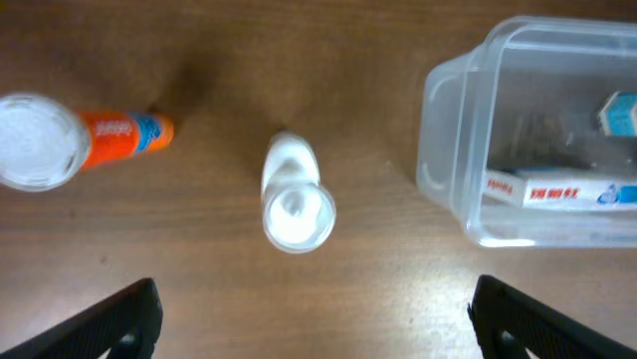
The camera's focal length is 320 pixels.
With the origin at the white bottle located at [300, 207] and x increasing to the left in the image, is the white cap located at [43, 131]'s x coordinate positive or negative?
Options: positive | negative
positive
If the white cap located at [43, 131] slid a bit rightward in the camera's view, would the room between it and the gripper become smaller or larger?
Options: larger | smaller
smaller
